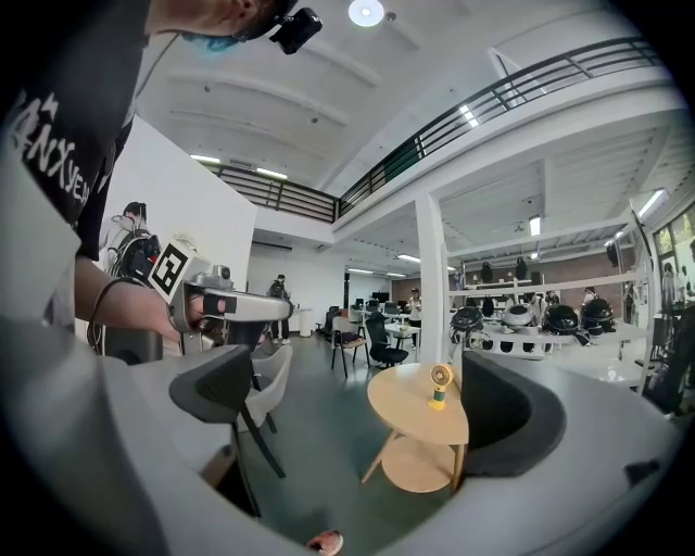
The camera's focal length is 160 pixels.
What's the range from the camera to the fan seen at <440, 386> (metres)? 0.45
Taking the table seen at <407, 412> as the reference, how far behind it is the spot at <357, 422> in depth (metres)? 0.76
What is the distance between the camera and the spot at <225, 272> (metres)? 0.23
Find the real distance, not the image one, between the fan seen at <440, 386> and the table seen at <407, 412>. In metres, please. 0.14
